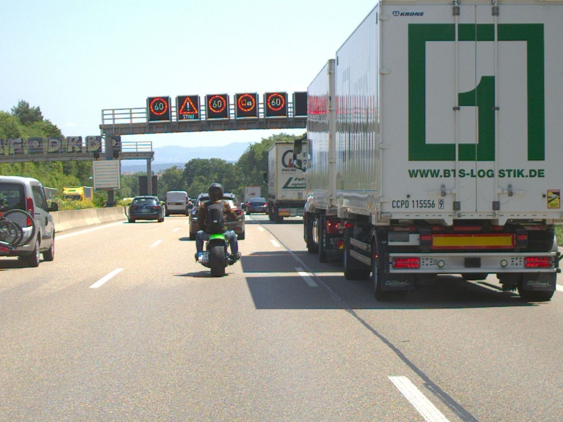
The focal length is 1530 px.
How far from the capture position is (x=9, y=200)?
28656 millimetres

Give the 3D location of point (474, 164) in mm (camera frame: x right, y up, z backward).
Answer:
(2443, 580, -19428)

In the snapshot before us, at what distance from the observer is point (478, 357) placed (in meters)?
14.1

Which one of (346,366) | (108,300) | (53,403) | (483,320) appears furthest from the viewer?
(108,300)

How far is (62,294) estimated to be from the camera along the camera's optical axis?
22061mm

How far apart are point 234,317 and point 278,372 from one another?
5.63 metres

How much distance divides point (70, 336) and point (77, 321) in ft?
6.25

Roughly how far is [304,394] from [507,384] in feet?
5.67

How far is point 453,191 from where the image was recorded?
63.7 ft

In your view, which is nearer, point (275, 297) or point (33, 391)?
point (33, 391)

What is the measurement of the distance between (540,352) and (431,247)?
5.31 metres

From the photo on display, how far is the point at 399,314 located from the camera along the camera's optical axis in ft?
62.4

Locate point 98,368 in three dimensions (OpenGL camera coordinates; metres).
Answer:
(-1.58, -1.35, -13.13)

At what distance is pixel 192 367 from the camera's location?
13.2 meters

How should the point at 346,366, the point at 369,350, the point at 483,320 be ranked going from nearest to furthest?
the point at 346,366 < the point at 369,350 < the point at 483,320

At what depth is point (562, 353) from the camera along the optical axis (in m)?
14.5

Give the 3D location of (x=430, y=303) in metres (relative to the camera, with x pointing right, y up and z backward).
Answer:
(2.00, -1.24, -20.51)

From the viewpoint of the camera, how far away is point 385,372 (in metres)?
12.9

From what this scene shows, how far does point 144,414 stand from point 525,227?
10506mm

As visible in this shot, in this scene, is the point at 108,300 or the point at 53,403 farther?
the point at 108,300

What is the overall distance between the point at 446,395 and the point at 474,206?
8.25 metres

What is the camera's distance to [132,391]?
38.3 feet

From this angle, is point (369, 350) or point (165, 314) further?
point (165, 314)
